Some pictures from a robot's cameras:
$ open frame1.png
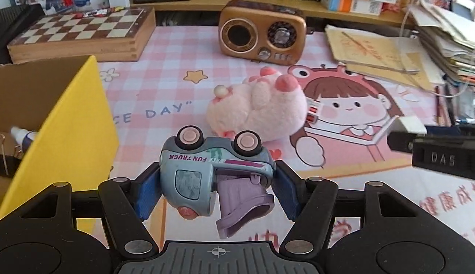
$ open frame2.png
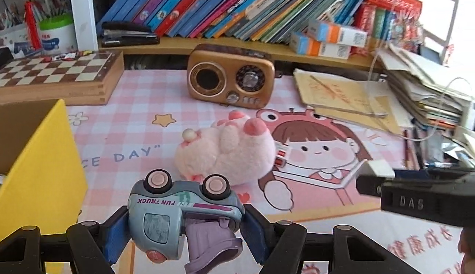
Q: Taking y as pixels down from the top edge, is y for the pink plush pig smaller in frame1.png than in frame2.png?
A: Yes.
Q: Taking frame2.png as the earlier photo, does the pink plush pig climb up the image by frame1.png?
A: Yes.
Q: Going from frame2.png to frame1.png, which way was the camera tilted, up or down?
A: Down.
